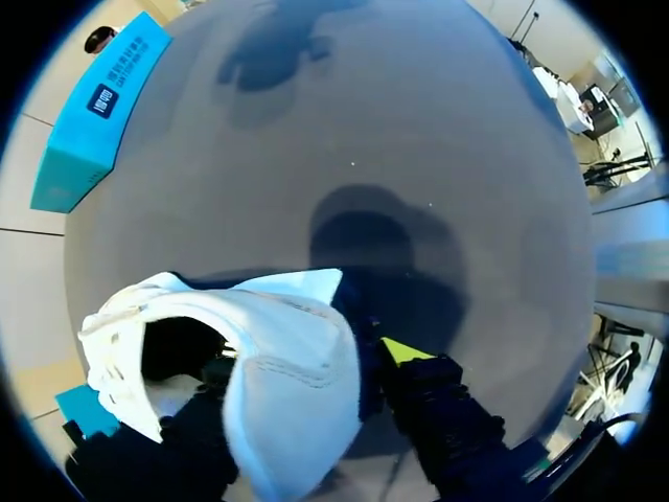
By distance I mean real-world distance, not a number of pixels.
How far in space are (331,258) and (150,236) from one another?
0.617ft

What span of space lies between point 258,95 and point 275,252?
152mm

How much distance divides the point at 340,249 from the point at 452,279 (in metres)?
0.08

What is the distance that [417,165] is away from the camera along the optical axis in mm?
145

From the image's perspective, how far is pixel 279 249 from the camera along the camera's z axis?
153mm

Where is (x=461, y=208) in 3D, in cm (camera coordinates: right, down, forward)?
(9.5, -3.5, 14.1)

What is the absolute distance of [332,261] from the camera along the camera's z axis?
0.490 ft

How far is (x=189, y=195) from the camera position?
0.16 m

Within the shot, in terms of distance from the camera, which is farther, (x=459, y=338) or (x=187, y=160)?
(x=187, y=160)

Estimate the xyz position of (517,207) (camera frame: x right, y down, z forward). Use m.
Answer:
(0.157, -0.041, 0.135)

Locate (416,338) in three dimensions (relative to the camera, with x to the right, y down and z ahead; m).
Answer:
(0.060, 0.059, 0.142)

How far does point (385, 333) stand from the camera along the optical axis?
0.14 m

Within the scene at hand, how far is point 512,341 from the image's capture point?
13.3 centimetres

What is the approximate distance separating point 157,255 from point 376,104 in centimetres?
24.3

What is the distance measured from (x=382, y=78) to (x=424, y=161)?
93mm

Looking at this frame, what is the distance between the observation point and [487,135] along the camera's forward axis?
5.46 inches

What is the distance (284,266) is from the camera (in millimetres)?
153

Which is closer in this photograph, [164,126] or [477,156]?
[477,156]

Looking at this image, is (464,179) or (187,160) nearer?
(464,179)

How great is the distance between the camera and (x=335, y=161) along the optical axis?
0.15 m

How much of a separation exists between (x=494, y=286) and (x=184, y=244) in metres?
0.26
